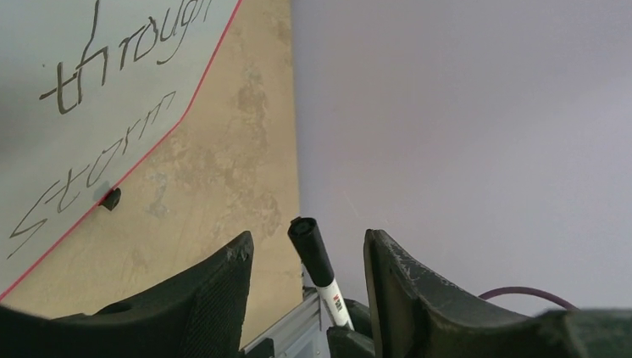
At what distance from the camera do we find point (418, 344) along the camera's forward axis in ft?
0.216

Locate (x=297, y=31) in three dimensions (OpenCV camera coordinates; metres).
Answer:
(-0.039, -0.324, 0.802)

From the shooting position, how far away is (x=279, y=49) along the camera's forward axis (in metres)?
0.705

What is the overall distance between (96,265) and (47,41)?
310 millimetres

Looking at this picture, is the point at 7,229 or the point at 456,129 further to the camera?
the point at 456,129

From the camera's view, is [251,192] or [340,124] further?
[340,124]

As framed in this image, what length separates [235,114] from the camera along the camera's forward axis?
22.98 inches

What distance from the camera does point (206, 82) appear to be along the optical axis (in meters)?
0.527

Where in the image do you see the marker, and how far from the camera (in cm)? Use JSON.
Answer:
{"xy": [313, 254], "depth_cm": 14.8}

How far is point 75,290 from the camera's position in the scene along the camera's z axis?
0.366 meters

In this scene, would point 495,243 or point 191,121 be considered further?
point 495,243

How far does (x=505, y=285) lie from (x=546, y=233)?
11.8 cm

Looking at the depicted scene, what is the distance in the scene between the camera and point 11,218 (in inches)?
8.27

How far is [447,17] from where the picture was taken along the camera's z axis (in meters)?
0.659

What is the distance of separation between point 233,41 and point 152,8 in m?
0.416

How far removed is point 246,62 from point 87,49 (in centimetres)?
47.0

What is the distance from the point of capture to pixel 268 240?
2.176 ft

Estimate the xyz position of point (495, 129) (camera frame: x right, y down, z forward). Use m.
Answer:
(0.321, -0.089, 0.632)
